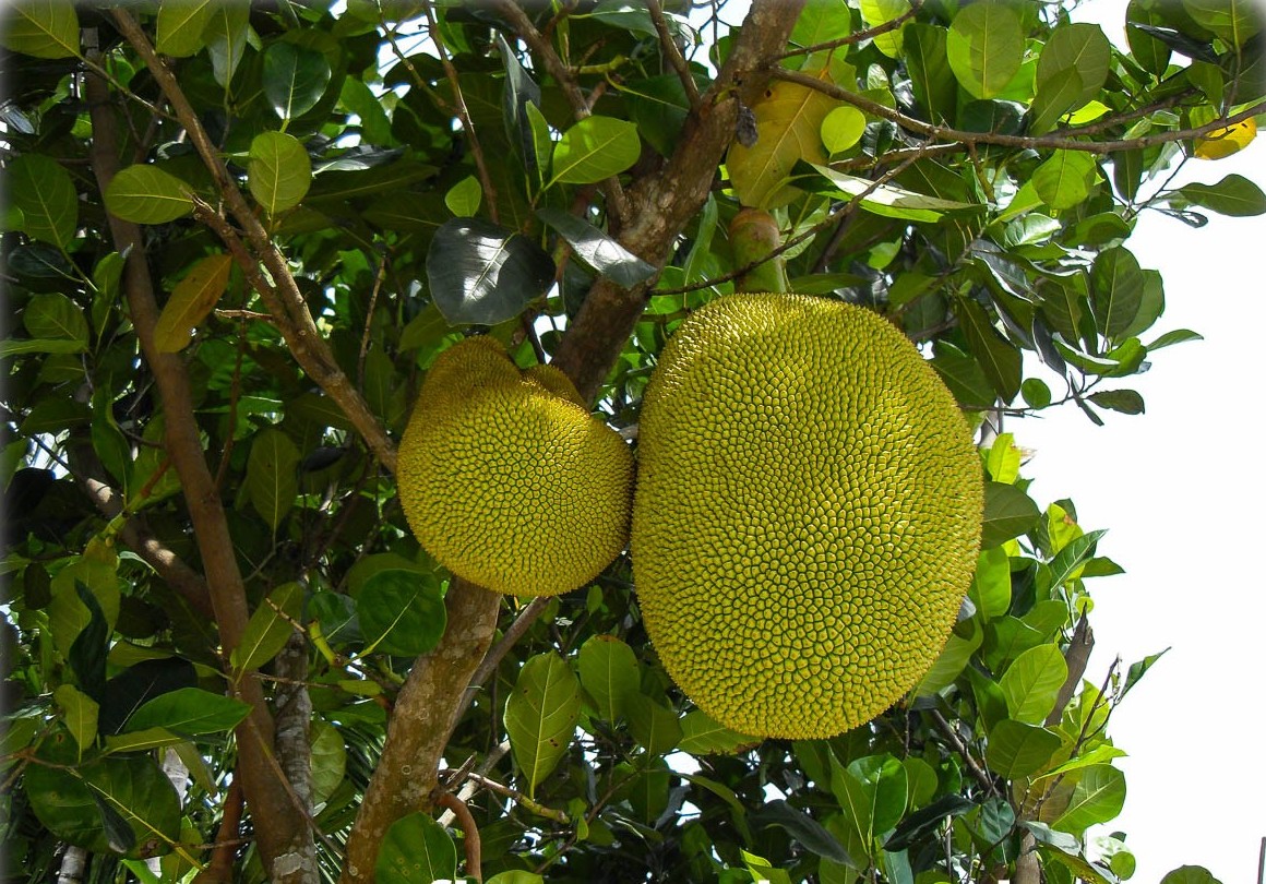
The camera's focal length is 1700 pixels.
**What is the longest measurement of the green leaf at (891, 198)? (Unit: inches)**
5.6 inches

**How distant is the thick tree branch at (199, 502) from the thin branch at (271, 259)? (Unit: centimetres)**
36.2 centimetres

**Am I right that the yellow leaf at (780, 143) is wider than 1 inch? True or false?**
True

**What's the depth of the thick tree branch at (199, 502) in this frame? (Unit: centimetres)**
166.0 centimetres

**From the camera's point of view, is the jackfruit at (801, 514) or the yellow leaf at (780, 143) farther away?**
The yellow leaf

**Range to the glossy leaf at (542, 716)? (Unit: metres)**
1.559 metres

